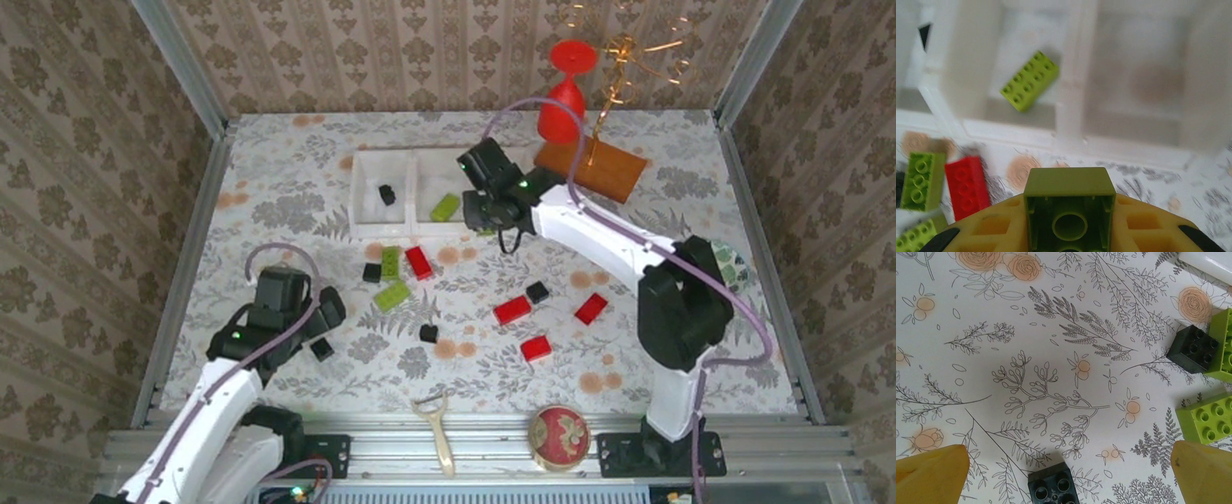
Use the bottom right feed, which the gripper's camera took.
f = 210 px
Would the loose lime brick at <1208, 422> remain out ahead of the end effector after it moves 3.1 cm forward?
Yes.
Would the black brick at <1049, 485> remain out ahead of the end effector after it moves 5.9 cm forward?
No.
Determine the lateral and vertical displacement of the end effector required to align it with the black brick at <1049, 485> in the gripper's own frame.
Left by 1.3 cm, down by 6.0 cm.
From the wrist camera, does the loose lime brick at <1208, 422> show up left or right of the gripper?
Right.
